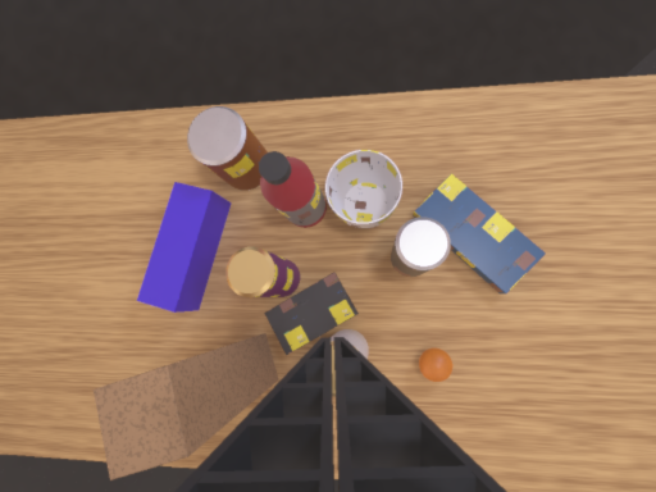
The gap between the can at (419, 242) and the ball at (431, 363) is 3.6 in.
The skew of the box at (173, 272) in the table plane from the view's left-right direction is 75°.
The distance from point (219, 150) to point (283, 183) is 4.3 in.
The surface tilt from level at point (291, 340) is 0°.
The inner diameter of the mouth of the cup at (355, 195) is 3.4 in.
